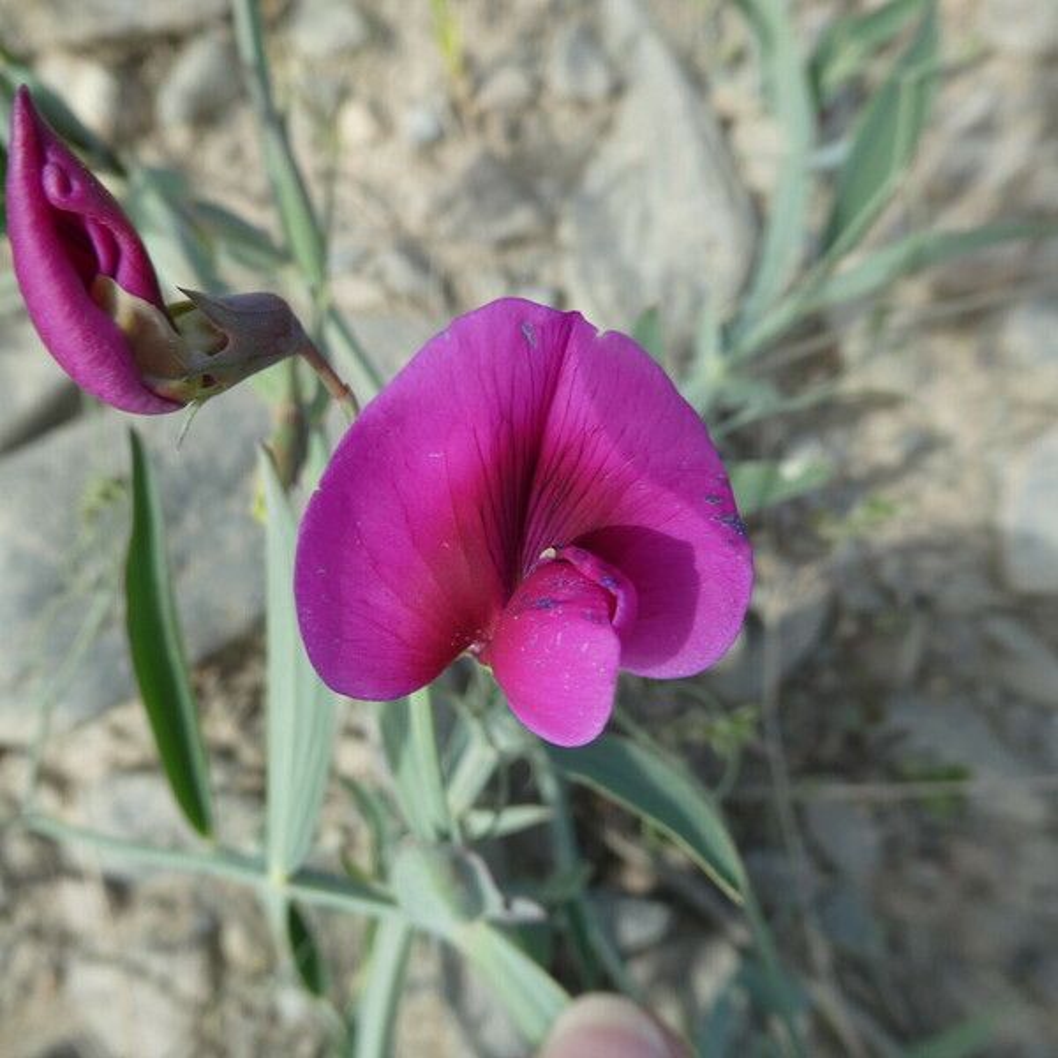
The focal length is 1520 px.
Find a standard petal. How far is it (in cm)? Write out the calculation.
Location: (427, 505)
Edge pixels: (342, 692), (519, 300)
Size in pixels = √((519 - 342)² + (692 - 300)²) = 430 px
Real size ≈ 2.6 cm
Distance = focal length × real size / size in pixels = 1520 × 2.6 / 430 = 9.2 cm
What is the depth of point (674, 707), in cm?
16.0
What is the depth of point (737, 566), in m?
0.096
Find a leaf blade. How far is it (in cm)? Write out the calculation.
Location: (290, 700)
Edge pixels: (265, 457), (297, 866)
Size in pixels = √((297 - 265)² + (866 - 457)²) = 410 px
Real size ≈ 3.1 cm
Distance = focal length × real size / size in pixels = 1520 × 3.1 / 410 = 11.5 cm
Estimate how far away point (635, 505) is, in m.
0.096
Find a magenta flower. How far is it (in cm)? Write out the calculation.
Location: (524, 524)
Edge pixels: (298, 559), (729, 496)
Size in pixels = √((729 - 298)² + (559 - 496)²) = 436 px
Real size ≈ 2.7 cm
Distance = focal length × real size / size in pixels = 1520 × 2.7 / 436 = 9.4 cm
